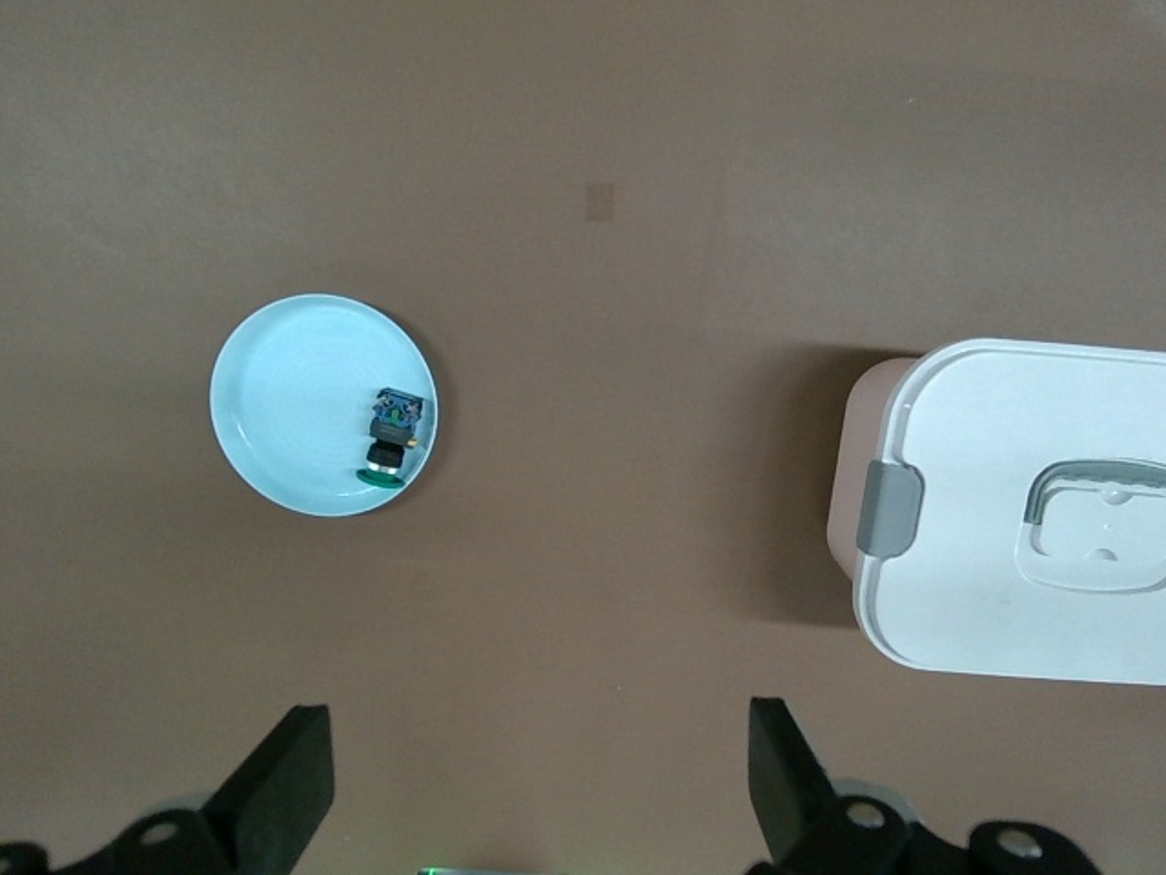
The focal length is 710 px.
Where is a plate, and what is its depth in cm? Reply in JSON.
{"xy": [294, 403], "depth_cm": 59.5}
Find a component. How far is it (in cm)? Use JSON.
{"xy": [387, 438], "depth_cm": 57.9}
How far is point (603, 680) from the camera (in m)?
0.659
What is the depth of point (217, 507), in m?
0.612
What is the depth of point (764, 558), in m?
0.642
